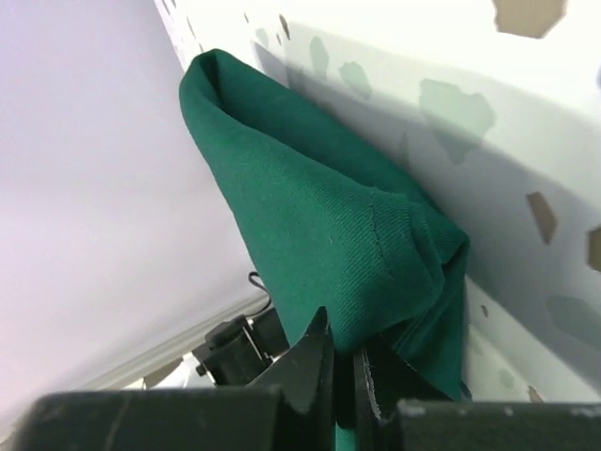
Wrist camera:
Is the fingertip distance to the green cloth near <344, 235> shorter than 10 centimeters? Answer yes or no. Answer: yes
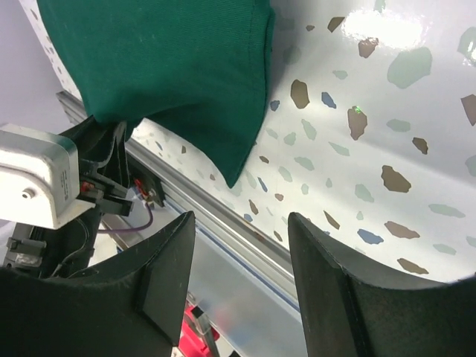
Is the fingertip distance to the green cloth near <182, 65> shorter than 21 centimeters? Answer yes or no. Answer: yes
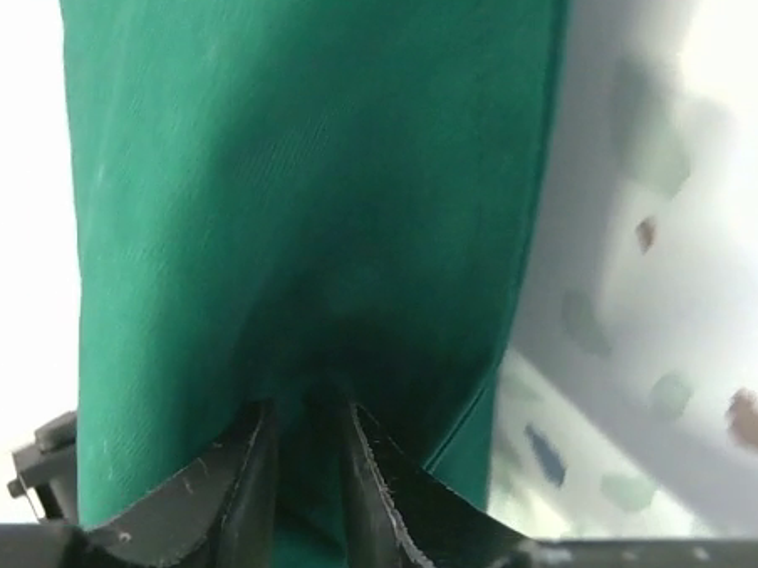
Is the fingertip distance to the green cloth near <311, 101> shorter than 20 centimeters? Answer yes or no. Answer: yes
